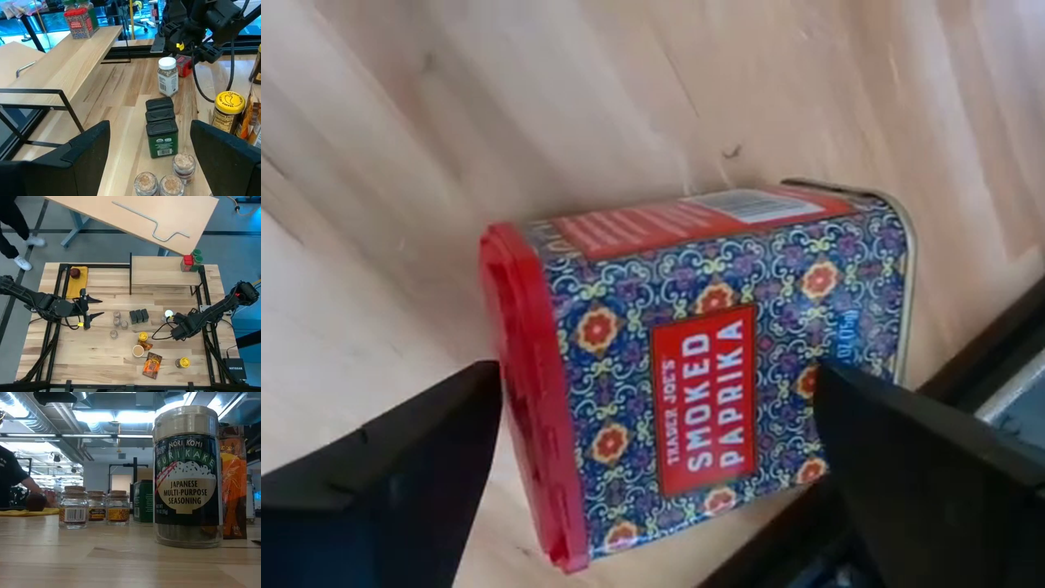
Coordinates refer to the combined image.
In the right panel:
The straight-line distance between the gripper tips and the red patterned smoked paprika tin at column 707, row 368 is 0.6 in.
